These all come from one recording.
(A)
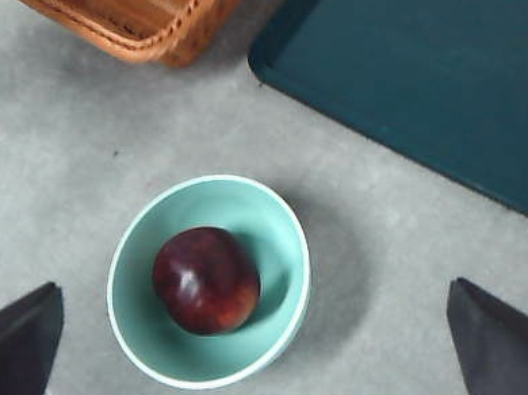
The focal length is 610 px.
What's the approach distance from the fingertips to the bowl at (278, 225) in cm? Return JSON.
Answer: {"result_cm": 22.9}
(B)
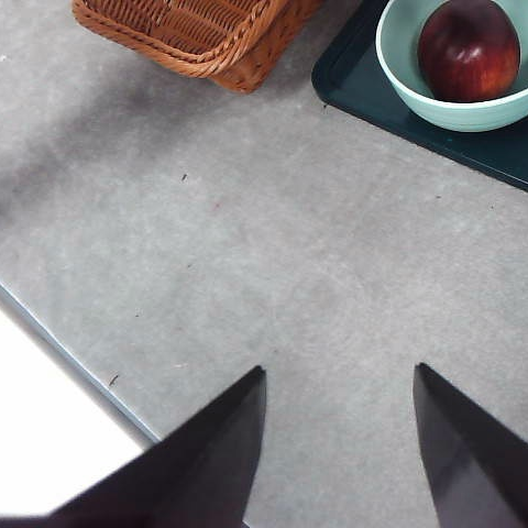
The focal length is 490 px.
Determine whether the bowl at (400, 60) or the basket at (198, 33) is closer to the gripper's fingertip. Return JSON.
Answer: {"result": "bowl"}
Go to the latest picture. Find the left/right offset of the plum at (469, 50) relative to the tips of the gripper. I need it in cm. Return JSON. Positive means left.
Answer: {"left_cm": -7.5}
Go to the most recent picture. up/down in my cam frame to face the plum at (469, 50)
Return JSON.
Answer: {"result": "up"}
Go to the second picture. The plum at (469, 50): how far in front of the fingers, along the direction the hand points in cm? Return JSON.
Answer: {"result_cm": 20.6}
